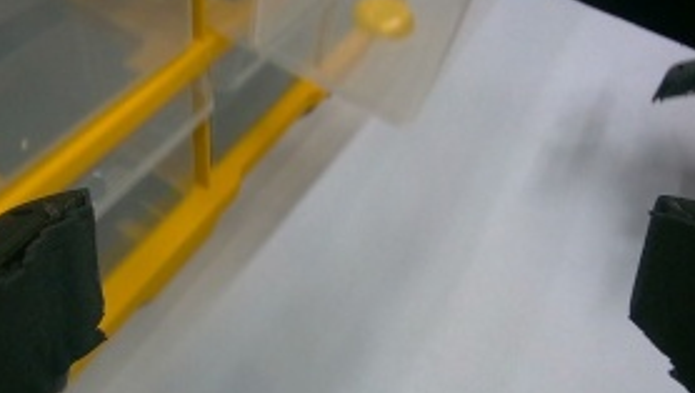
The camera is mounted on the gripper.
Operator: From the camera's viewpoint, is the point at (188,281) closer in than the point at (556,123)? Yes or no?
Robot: yes
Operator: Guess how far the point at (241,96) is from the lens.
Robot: That's 0.281 meters.
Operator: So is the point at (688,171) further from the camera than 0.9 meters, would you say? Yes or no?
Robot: no
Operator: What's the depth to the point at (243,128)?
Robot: Maybe 0.306 meters.
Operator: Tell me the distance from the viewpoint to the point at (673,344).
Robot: It's 0.084 meters away.
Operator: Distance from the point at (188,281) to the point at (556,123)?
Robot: Around 0.287 meters.
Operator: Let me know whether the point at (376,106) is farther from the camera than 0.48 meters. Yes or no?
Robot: no
